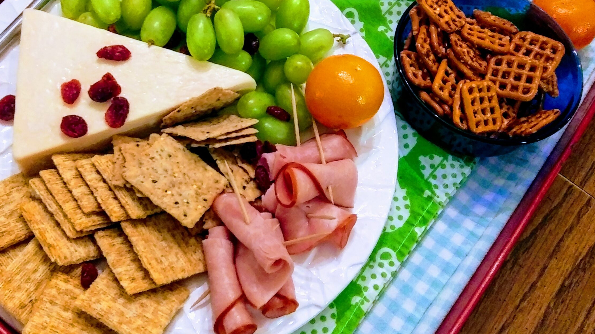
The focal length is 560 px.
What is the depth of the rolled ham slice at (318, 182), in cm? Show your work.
Opposite edges: (274, 183), (357, 183)
Actual size: about 5.0 cm
Size in the image = 357 - 274 = 83 px
Depth = focal length * actual size / size in the image = 560 * 5.0 / 83 = 33.7 cm
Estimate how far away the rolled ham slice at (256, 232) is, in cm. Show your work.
Opposite edges: (227, 192), (289, 263)
Actual size: about 5.5 cm
Size in the image = sqrt((289 - 227)^2 + (263 - 192)^2) = 94 px
Depth = focal length * actual size / size in the image = 560 * 5.5 / 94 = 32.8 cm
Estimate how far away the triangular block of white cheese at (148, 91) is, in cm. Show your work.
Opposite edges: (23, 17), (254, 87)
Actual size: about 15.9 cm
Size in the image = sqrt((254 - 23)^2 + (87 - 17)^2) = 241 px
Depth = focal length * actual size / size in the image = 560 * 15.9 / 241 = 36.9 cm
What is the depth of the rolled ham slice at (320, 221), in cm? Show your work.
Opposite edges: (275, 215), (356, 215)
Actual size: about 5.0 cm
Size in the image = 356 - 275 = 81 px
Depth = focal length * actual size / size in the image = 560 * 5.0 / 81 = 34.6 cm
